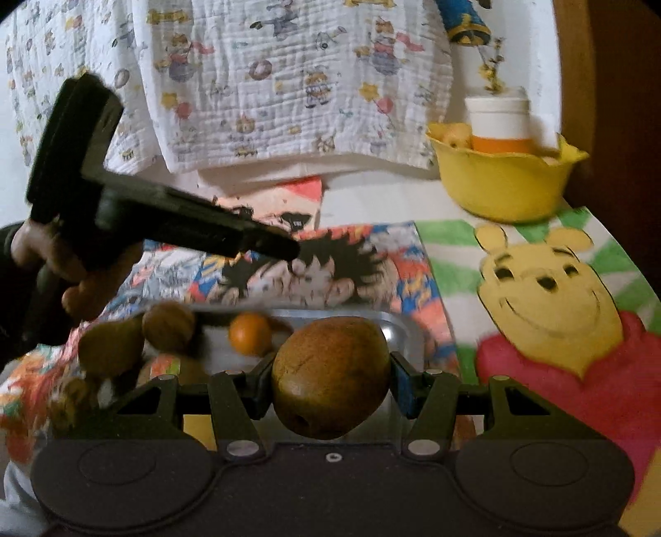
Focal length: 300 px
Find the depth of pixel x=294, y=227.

41.4 cm

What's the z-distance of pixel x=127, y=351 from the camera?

22.3 cm

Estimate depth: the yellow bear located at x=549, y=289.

24.0 cm

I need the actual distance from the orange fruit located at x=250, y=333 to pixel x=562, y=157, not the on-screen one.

42.9 cm

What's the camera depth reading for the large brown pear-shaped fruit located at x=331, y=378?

10.7 cm

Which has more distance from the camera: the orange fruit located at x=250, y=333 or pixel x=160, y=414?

the orange fruit located at x=250, y=333

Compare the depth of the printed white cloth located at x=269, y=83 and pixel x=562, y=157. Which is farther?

the printed white cloth located at x=269, y=83

